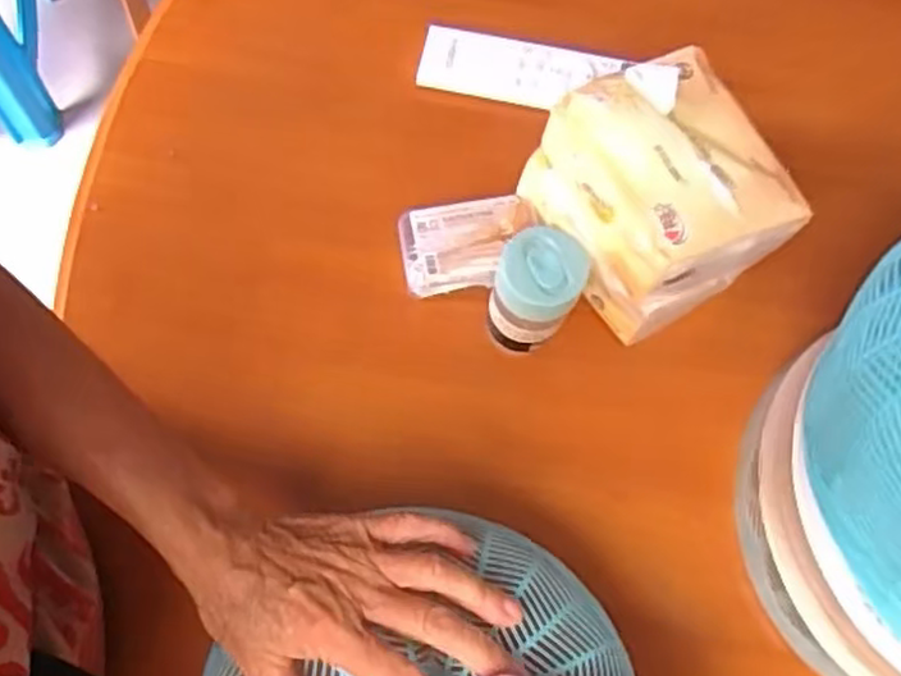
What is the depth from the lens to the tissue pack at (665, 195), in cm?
50.9
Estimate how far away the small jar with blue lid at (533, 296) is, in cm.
50.3
